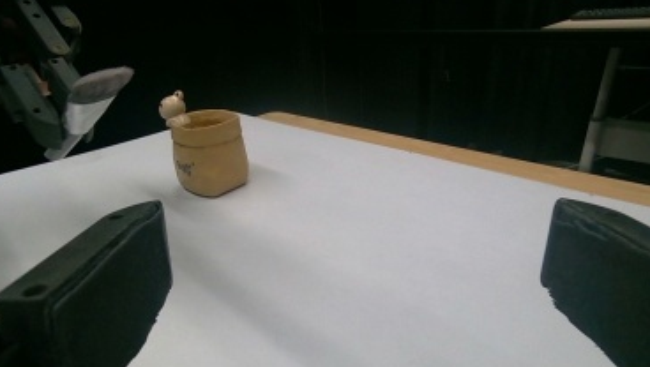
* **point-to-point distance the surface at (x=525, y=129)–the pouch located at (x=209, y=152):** 1952mm.
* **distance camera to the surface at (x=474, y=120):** 2079mm.
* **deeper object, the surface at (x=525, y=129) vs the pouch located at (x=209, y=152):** The surface at (x=525, y=129).
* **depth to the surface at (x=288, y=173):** 451mm.
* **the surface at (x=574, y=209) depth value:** 77mm.
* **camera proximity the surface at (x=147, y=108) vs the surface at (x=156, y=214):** The surface at (x=156, y=214).
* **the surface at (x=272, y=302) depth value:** 257mm.
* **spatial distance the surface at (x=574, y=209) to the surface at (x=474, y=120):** 2167mm.
